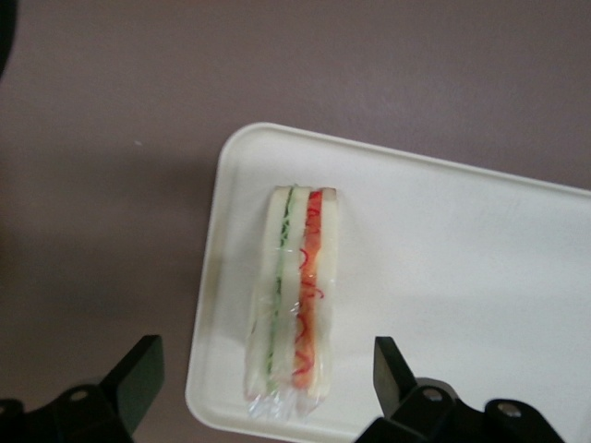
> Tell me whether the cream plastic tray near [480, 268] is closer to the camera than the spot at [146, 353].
no
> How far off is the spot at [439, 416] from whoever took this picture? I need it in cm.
9 centimeters
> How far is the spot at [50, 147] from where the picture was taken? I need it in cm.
28 centimeters
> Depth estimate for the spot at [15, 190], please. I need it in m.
0.28 meters
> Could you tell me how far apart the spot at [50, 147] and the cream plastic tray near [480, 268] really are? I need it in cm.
36 centimeters
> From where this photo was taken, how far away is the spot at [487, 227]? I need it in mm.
287 millimeters
